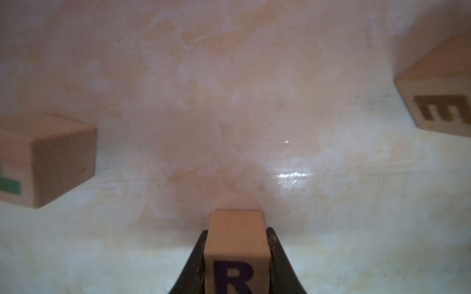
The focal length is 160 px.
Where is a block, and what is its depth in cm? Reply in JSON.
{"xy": [238, 255], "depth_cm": 7.0}
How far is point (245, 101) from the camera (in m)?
0.084
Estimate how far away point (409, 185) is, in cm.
9.3
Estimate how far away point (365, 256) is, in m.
0.105
